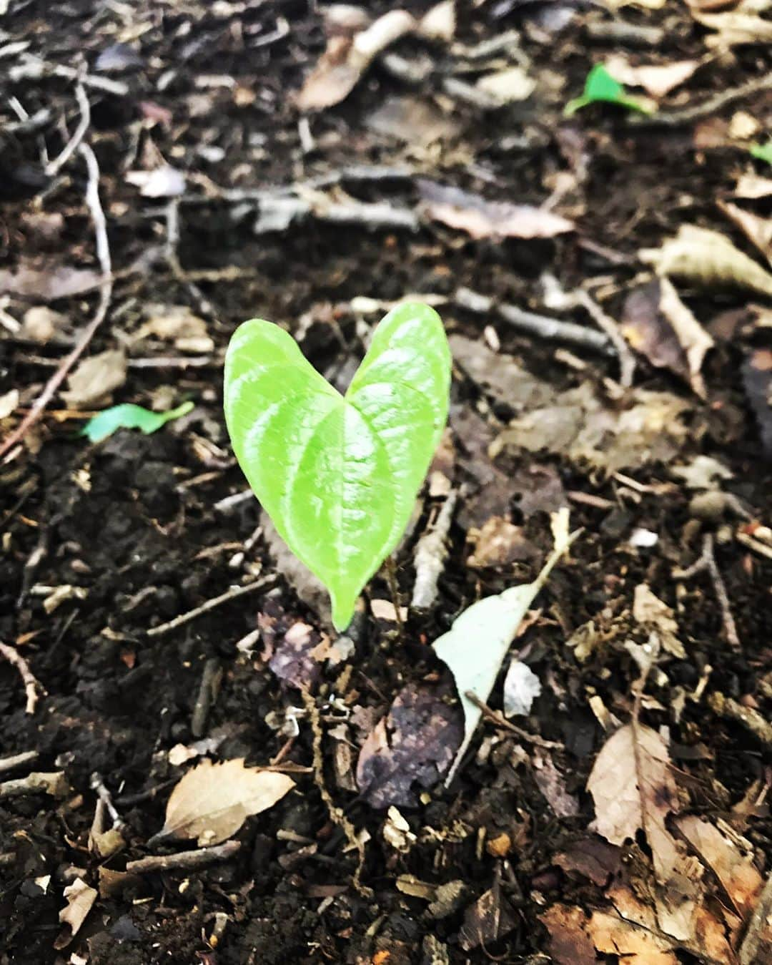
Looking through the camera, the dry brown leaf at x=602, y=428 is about 26.3 cm away.
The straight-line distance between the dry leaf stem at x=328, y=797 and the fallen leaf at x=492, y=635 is 4.8 cm.
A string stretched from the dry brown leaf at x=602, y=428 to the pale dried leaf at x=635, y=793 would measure 10.0 cm.
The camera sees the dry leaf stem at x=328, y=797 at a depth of 19.9 cm.
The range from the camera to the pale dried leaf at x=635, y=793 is 19.7 cm.
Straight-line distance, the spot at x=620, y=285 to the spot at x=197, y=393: 13.0 cm.
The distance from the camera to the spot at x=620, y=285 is 30.2 cm.
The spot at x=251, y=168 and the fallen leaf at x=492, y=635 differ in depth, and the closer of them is the fallen leaf at x=492, y=635.
